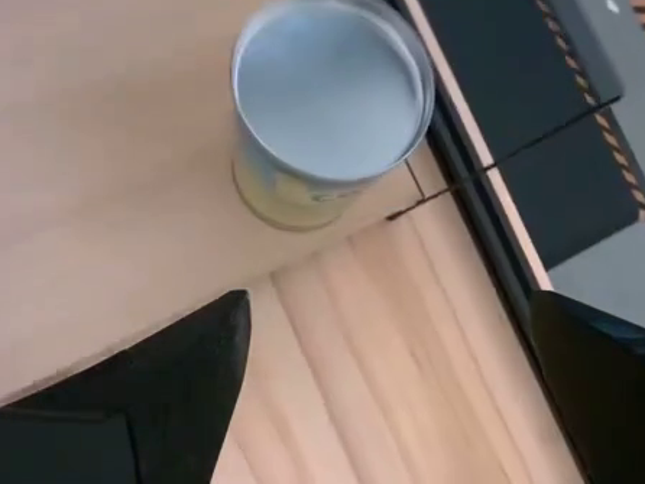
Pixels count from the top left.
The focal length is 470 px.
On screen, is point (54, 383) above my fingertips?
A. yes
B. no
B

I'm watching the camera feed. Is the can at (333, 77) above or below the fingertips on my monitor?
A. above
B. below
A

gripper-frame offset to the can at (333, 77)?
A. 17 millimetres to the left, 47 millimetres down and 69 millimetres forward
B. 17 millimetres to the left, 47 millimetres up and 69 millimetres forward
B

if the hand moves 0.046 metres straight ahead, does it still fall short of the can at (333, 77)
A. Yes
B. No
A

